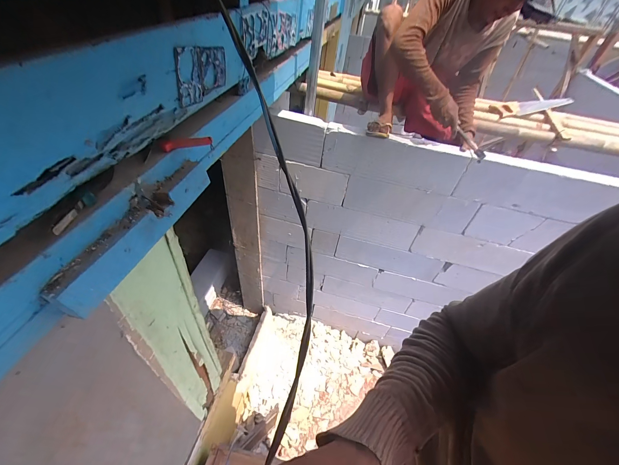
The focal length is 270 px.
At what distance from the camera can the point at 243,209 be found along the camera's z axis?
5.097 ft

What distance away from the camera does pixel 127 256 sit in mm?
409

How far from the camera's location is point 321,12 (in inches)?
44.57

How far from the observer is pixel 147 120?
426 millimetres

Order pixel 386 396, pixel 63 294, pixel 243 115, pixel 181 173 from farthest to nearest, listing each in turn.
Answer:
pixel 243 115 > pixel 181 173 > pixel 63 294 > pixel 386 396

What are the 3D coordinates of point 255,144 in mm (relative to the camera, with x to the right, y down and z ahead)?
(-253, -414, 1266)

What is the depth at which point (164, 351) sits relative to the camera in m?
0.66

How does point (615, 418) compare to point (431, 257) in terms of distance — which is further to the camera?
point (431, 257)

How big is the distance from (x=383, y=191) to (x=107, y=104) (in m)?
1.08

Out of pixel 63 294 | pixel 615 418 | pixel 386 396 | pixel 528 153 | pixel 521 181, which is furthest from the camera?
pixel 528 153

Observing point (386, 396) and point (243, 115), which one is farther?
point (243, 115)

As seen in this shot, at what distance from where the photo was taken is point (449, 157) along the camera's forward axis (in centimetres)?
107.6

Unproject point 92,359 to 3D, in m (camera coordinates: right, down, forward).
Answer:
(-0.364, 0.213, 0.452)

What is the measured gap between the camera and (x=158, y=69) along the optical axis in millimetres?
411

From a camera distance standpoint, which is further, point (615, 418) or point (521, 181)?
point (521, 181)

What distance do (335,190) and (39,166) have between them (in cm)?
112.8

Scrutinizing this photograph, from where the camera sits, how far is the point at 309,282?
0.50 m

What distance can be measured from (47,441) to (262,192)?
3.890ft

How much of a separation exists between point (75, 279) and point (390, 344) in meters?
2.22

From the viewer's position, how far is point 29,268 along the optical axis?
1.010ft

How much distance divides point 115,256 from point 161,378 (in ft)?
1.51

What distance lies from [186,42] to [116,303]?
0.46 metres

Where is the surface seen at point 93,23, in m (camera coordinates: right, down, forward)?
(-0.389, -0.376, 0.485)
